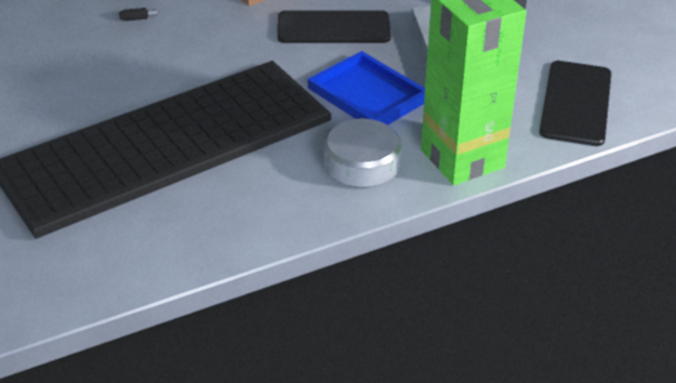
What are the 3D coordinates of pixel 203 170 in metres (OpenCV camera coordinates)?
(-0.146, -0.023, 1.159)

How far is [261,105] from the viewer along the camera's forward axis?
48.30 inches

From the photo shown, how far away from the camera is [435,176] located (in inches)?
45.58

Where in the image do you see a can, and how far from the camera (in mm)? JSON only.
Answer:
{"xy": [362, 153], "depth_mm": 1133}

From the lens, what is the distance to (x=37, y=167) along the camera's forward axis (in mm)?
1142

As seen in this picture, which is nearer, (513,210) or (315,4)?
(315,4)

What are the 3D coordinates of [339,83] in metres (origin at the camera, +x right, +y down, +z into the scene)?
(0.001, -0.130, 1.284)

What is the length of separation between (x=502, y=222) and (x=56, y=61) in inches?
53.94

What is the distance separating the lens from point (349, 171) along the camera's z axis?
44.37 inches

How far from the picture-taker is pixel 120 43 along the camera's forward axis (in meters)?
1.35

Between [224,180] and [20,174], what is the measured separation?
214 millimetres

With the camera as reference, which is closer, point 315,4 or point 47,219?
point 47,219

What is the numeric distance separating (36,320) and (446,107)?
1.502 ft

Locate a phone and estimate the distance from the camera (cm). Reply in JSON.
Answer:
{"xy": [333, 26], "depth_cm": 137.2}

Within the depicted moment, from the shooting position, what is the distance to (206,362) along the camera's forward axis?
7.031 feet

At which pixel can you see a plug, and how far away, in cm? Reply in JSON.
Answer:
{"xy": [137, 14], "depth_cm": 138.5}

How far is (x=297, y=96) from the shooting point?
1240mm

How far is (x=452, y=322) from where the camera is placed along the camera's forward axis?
7.293 feet

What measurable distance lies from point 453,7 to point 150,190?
37.3 centimetres
